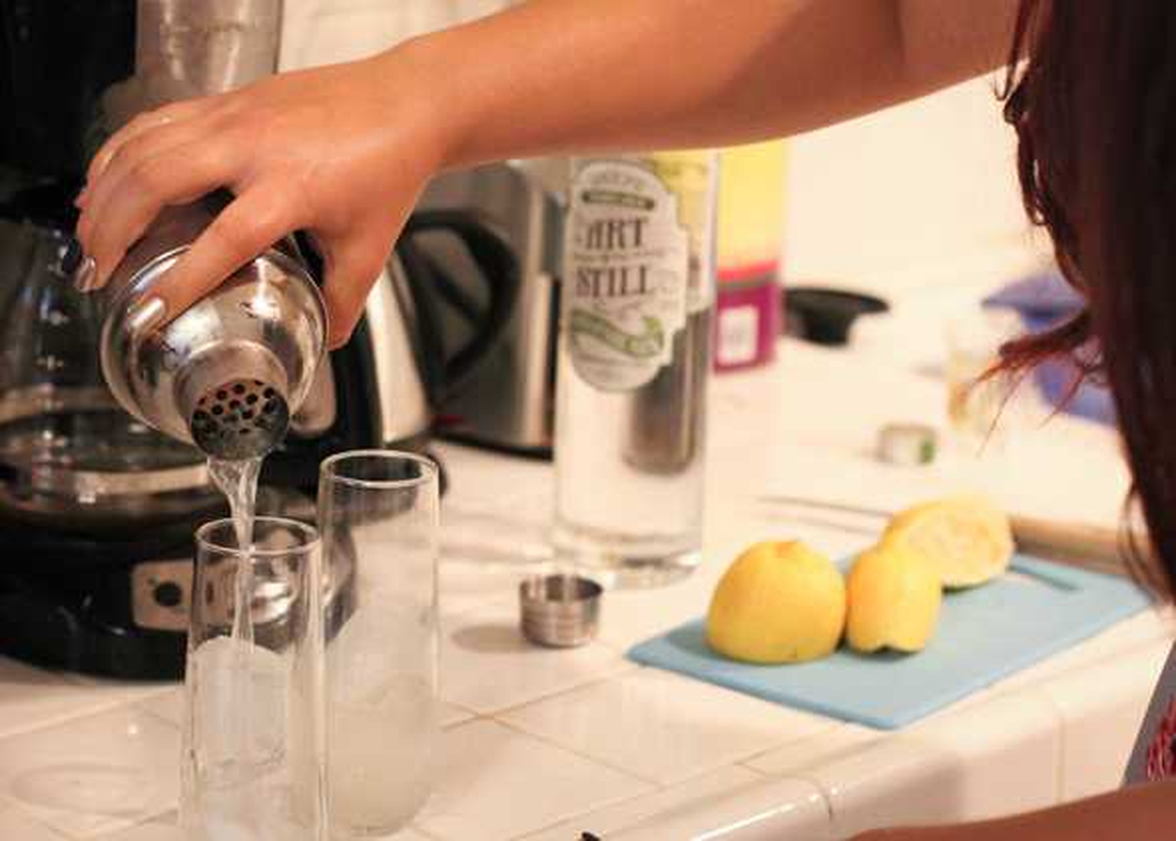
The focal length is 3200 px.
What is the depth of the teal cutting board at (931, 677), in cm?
153.2
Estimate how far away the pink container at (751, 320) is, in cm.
200.7
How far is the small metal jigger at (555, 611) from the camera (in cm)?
153.1
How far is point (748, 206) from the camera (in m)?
1.974
